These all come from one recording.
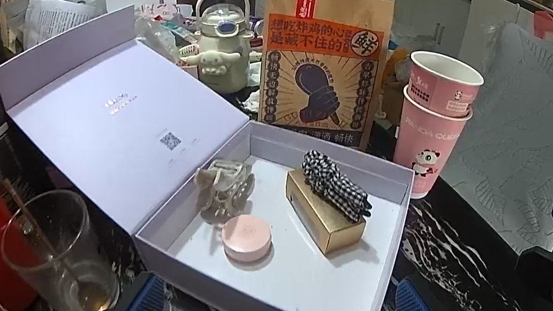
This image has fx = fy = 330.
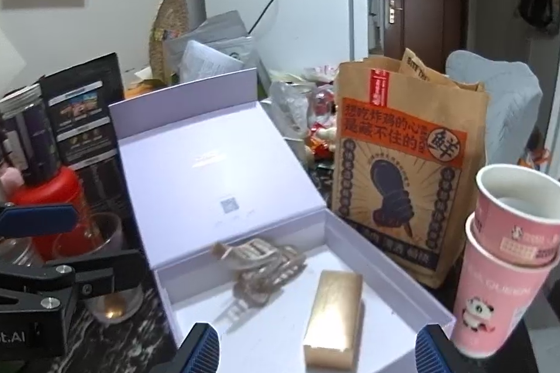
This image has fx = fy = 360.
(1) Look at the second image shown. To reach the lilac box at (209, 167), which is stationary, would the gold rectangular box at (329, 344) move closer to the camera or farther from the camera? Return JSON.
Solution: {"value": "farther"}
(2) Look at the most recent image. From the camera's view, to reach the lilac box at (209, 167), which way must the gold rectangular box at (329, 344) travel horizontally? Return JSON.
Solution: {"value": "left"}
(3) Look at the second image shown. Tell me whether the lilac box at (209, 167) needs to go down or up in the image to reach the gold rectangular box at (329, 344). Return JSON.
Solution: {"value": "down"}
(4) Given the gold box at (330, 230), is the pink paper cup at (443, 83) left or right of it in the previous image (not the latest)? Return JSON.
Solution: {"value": "right"}
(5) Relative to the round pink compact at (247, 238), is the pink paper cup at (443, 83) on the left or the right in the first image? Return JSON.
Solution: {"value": "right"}
